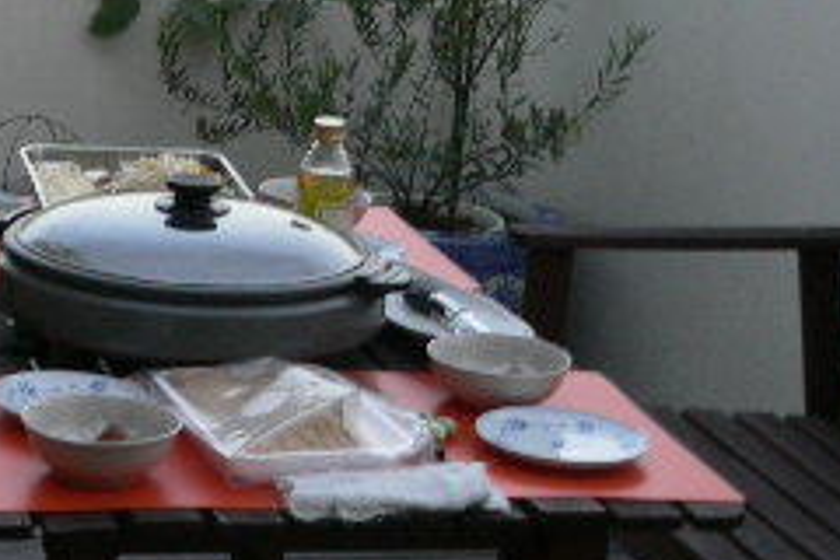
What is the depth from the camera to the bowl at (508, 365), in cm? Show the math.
Opposite edges: (429, 366), (570, 366)
Physical size parallel to the image plane: about 15.1 cm
Size in the image = 570 - 429 = 141 px
Focal length: about 2260 px
Depth = focal length * physical size / size in the image = 2260 * 15.1 / 141 = 242.0 cm
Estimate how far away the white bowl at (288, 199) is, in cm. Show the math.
Opposite edges: (258, 185), (371, 206)
Physical size parallel to the image plane: about 15.4 cm
Size in the image = sqrt((371 - 258)^2 + (206 - 185)^2) = 115 px
Depth = focal length * physical size / size in the image = 2260 * 15.4 / 115 = 302.6 cm
